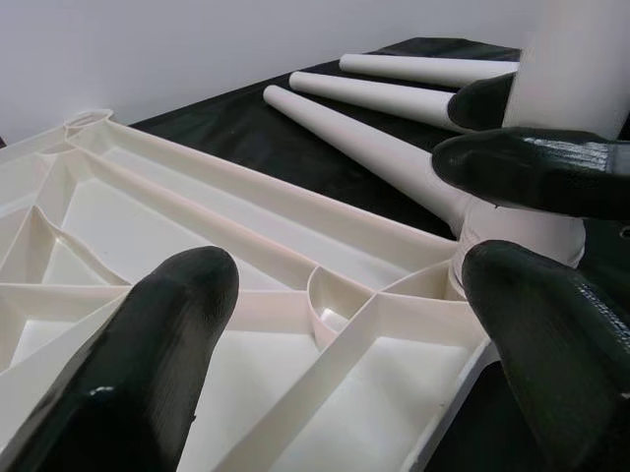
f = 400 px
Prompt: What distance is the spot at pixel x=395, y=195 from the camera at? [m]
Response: The spot at pixel x=395, y=195 sits about 0.293 metres away.

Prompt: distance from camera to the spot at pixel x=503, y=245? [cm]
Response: About 9.3 centimetres.

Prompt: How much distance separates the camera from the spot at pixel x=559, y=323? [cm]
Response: It's 6.7 centimetres away.

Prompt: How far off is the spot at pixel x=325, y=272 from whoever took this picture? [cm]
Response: Close to 20.2 centimetres.

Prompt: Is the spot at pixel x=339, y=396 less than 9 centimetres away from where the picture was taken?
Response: nope

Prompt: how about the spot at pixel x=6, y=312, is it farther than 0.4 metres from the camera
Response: nope

